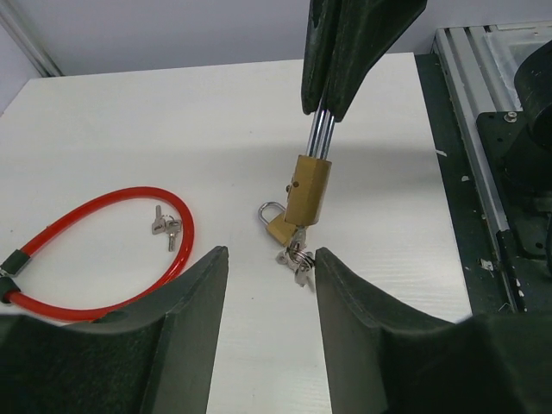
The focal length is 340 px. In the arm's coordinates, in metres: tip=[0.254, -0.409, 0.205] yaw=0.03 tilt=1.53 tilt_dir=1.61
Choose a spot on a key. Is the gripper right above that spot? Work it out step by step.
Key: pixel (173, 226)
Where the gripper would land: (301, 360)
Offset right in the image ≈ -0.142 m
Offset up in the image ≈ 0.150 m
Image right, in the arm's axes = (cos(yaw), sin(yaw)) = (cos(0.03), sin(0.03)) = (1.000, 0.030)
Image up, in the arm's axes = (-sin(yaw), cos(yaw)) = (-0.030, 1.000)
Move = offset right × image right + offset up × image up = -0.142 × (1.000, 0.030) + 0.150 × (-0.030, 1.000) = (-0.146, 0.146) m
Target = tip + move = (0.254, -0.409) + (-0.146, 0.146) = (0.108, -0.263) m
Distance to move = √((-0.146)² + 0.146²) = 0.206 m
Lined up (within 0.02 m)? 0.206 ≥ 0.02, so no
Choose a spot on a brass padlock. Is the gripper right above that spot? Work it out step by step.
Brass padlock: pixel (279, 228)
Where the gripper would land: (301, 360)
Offset right in the image ≈ -0.016 m
Offset up in the image ≈ 0.130 m
Image right, in the arm's axes = (cos(yaw), sin(yaw)) = (cos(0.03), sin(0.03)) = (1.000, 0.030)
Image up, in the arm's axes = (-sin(yaw), cos(yaw)) = (-0.030, 1.000)
Move = offset right × image right + offset up × image up = -0.016 × (1.000, 0.030) + 0.130 × (-0.030, 1.000) = (-0.020, 0.130) m
Target = tip + move = (0.254, -0.409) + (-0.020, 0.130) = (0.234, -0.279) m
Distance to move = √((-0.020)² + 0.130²) = 0.132 m
Lined up (within 0.02 m)? 0.132 ≥ 0.02, so no
